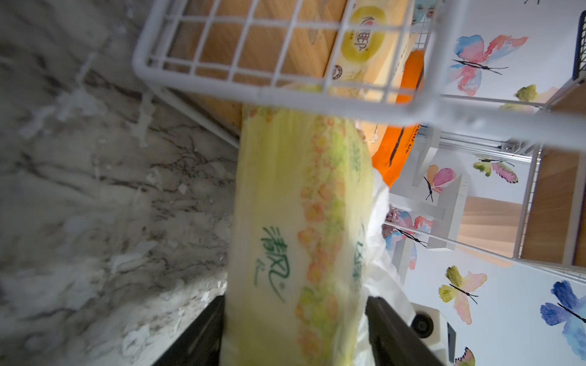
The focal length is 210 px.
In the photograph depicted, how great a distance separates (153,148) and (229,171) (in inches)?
1.70

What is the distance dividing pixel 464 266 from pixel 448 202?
0.200m

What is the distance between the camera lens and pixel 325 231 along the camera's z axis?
0.073 metres

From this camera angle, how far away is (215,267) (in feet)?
0.425

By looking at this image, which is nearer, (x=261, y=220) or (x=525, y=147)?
(x=261, y=220)

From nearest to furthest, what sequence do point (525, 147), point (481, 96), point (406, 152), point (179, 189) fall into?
point (179, 189)
point (406, 152)
point (481, 96)
point (525, 147)

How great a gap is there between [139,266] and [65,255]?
0.082 ft

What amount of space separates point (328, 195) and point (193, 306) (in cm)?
10.3

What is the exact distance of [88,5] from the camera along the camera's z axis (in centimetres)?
5.5

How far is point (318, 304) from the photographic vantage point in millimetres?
71

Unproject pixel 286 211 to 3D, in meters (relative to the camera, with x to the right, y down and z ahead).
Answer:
(-0.002, 0.009, 0.074)

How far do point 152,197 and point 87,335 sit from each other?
48 mm

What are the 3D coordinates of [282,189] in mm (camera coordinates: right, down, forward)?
(-3, 2, 74)

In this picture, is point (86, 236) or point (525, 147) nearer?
point (86, 236)

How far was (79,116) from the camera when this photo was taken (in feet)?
0.194

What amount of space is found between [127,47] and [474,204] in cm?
59.3

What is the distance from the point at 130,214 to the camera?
0.077m

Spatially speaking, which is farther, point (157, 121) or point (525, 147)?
point (525, 147)

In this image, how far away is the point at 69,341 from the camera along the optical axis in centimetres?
7.0

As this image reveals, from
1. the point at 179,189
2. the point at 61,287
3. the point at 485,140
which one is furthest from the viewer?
the point at 485,140

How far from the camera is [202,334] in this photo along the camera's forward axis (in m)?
0.071

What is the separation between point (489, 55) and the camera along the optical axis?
1.359 feet

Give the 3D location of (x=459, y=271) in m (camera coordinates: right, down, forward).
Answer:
(0.435, 0.218, 0.535)
